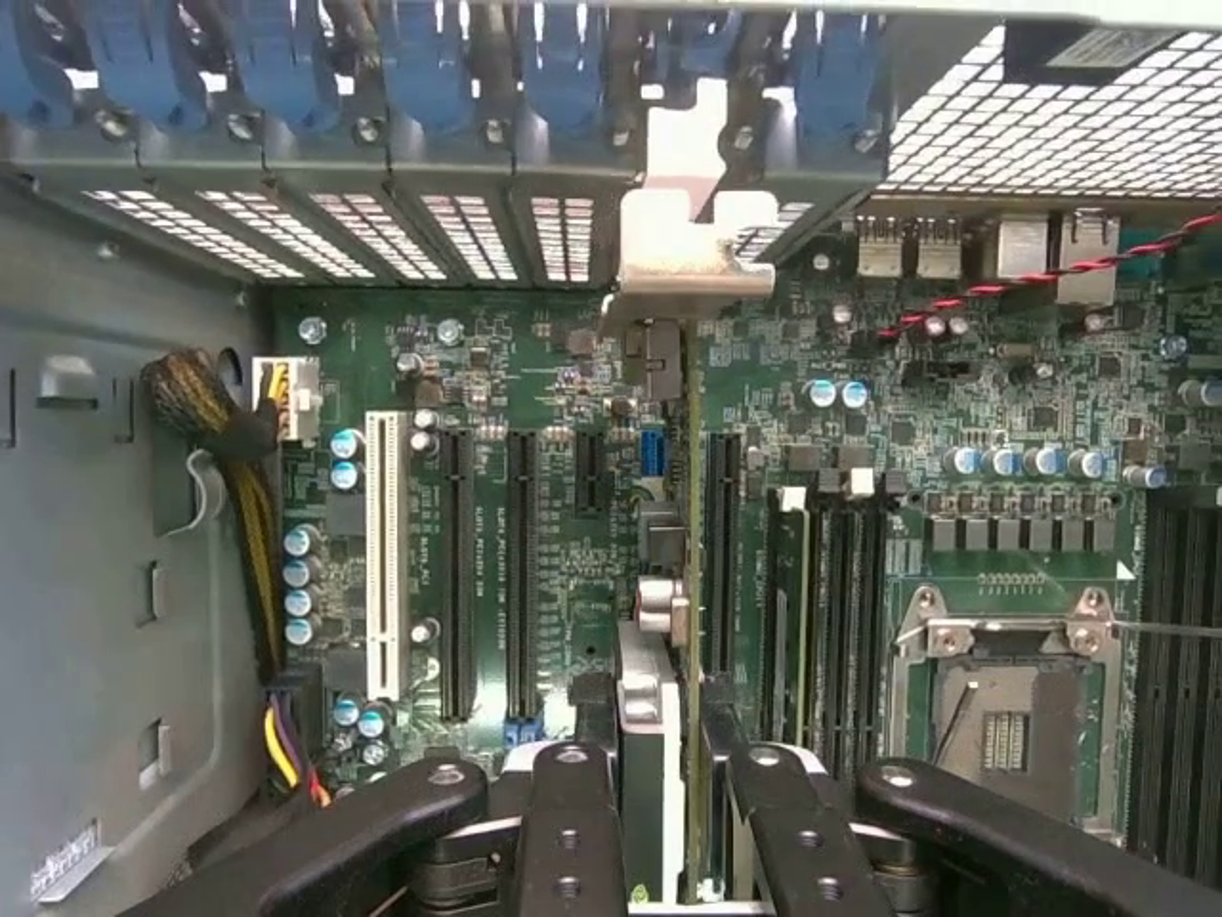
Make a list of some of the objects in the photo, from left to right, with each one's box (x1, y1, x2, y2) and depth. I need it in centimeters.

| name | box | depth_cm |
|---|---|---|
| blue plastic clip | [80, 0, 208, 132] | 10.6 |
| black power cable bundle | [141, 350, 288, 684] | 16.1 |
| blue plastic clip | [229, 0, 340, 134] | 10.5 |
| green computer motherboard | [273, 266, 1222, 841] | 23.9 |
| blue plastic clip | [378, 0, 475, 134] | 10.8 |
| blue plastic clip | [502, 716, 546, 749] | 23.0 |
| blue plastic clip | [519, 4, 605, 136] | 10.7 |
| blue plastic clip | [680, 10, 743, 78] | 11.2 |
| blue plastic clip | [790, 13, 878, 143] | 10.9 |

